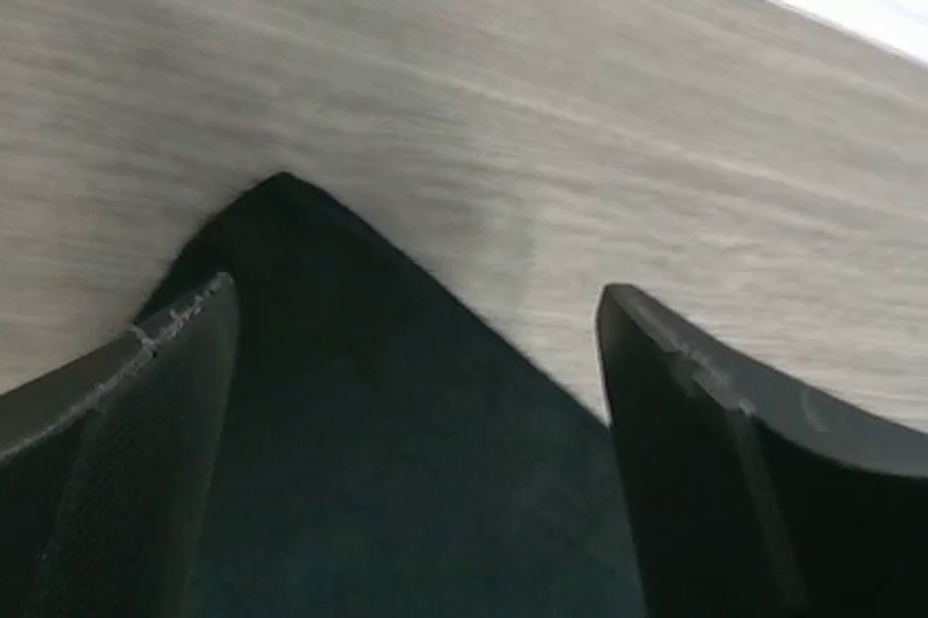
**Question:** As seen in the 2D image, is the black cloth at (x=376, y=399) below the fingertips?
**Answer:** Yes.

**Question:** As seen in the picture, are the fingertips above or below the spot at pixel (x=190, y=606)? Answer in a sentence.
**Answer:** The fingertips appear above the spot at pixel (x=190, y=606) in the picture.

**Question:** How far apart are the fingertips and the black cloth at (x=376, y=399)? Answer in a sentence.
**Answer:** Distance from the claw tips to the black cloth at (x=376, y=399) is estimated at 3.2 centimeters.

